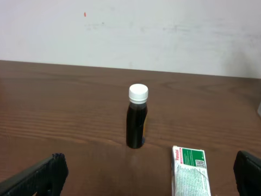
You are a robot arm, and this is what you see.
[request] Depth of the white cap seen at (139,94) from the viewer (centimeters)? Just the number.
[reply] 26.8
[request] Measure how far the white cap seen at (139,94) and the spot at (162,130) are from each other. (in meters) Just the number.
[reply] 0.131
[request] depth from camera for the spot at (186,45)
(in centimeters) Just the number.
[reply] 55.7
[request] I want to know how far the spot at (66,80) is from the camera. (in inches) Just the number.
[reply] 21.5
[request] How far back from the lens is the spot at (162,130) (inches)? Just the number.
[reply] 14.2
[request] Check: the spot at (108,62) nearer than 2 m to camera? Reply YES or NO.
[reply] YES
